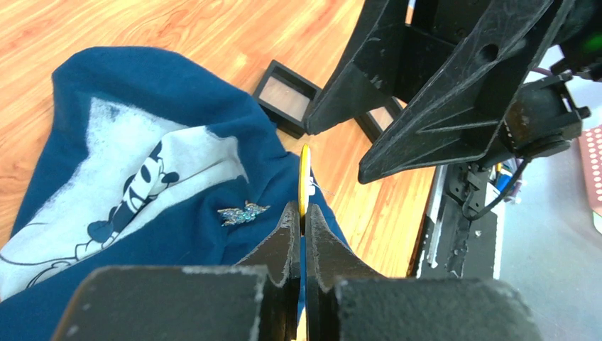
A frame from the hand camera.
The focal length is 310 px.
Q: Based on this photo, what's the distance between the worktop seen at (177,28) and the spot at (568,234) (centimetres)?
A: 68.3
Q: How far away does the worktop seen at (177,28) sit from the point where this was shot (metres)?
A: 0.336
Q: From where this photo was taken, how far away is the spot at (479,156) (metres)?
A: 0.176
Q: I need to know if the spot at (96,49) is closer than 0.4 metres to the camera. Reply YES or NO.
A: YES
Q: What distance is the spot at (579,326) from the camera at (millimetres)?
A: 452
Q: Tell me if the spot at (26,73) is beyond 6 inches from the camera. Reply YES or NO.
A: YES
